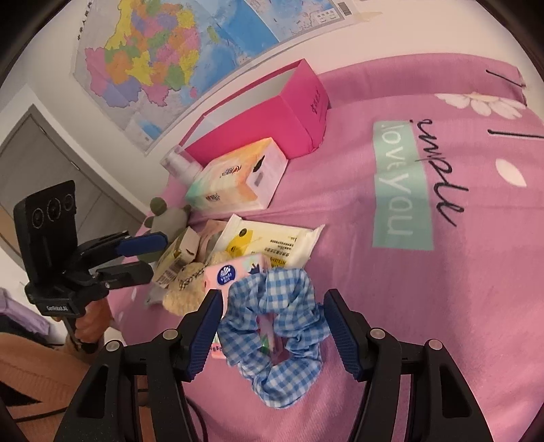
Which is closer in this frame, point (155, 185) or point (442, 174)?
point (442, 174)

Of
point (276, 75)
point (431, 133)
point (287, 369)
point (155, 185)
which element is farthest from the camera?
point (155, 185)

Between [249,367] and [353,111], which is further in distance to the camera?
[353,111]

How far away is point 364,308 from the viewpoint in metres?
0.125

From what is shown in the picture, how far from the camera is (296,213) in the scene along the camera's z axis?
0.211 metres

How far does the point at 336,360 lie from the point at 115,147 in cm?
124.2

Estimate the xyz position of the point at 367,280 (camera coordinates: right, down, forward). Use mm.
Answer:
(65, 29, 135)

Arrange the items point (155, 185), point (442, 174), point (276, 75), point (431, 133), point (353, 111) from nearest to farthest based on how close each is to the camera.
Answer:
1. point (442, 174)
2. point (431, 133)
3. point (353, 111)
4. point (276, 75)
5. point (155, 185)

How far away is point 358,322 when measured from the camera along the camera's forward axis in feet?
0.266

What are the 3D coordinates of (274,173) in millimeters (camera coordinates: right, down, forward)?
(1, -83, 253)

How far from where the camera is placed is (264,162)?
23.7 cm

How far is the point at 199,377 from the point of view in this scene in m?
0.162

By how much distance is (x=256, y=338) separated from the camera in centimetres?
11.2

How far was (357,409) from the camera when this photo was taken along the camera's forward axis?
0.087m

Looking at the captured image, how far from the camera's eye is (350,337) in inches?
2.90

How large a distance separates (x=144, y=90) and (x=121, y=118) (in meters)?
0.255

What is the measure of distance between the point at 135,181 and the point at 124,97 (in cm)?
71.0

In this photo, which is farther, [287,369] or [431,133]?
[431,133]

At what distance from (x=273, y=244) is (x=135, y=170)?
3.779 feet

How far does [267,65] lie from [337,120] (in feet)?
0.690

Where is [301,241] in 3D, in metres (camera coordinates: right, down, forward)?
(0.023, 0.002, 0.172)

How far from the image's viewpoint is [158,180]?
941 millimetres

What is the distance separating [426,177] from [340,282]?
0.380 ft
